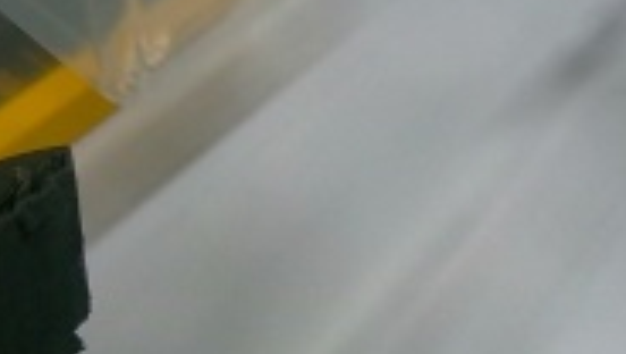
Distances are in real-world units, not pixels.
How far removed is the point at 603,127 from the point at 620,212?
0.043 m

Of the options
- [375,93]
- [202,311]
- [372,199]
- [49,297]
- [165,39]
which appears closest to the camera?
[49,297]

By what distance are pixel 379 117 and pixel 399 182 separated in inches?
1.29

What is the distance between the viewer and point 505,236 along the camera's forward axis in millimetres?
282

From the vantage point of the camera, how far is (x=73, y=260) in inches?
3.53

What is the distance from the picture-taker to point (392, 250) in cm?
27.6

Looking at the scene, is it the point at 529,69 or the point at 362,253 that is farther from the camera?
the point at 529,69

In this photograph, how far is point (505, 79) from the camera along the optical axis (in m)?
0.327

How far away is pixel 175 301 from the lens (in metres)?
0.259

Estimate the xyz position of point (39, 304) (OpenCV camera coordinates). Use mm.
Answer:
(-29, 14, 83)

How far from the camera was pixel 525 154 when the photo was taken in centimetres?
30.5

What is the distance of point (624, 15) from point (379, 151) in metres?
0.158

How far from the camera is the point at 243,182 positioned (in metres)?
0.288

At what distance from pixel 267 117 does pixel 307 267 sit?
69 millimetres

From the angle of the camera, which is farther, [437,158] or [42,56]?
[437,158]

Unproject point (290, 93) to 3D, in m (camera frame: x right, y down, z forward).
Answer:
(-0.008, -0.035, 0.313)

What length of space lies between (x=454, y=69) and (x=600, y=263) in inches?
4.22

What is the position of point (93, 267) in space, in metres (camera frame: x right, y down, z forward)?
(-0.075, 0.031, 0.264)

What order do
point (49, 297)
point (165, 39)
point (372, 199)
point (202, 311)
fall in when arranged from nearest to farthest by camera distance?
point (49, 297) < point (165, 39) < point (202, 311) < point (372, 199)

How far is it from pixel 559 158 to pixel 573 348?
84 millimetres

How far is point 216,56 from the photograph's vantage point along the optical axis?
32.2 cm

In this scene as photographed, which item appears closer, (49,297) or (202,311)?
(49,297)

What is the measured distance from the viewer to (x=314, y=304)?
26.2cm
